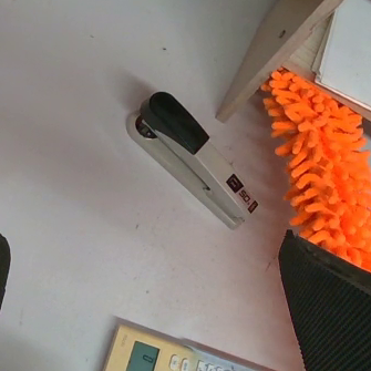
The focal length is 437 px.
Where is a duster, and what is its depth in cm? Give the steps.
Pixel: (331, 175)
Endpoints: (289, 184), (370, 166)
Size in the image = √((370 − 289)² + (184 − 166)²) = 83 px
Real size ≈ 7.0 cm
Distance = focal length × real size / size in the image = 437 × 7.0 / 83 = 36.9 cm
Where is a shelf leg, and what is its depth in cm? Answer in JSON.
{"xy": [298, 19], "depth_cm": 34.6}
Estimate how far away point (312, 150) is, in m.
0.356
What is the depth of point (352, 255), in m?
0.334
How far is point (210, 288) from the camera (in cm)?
40.8
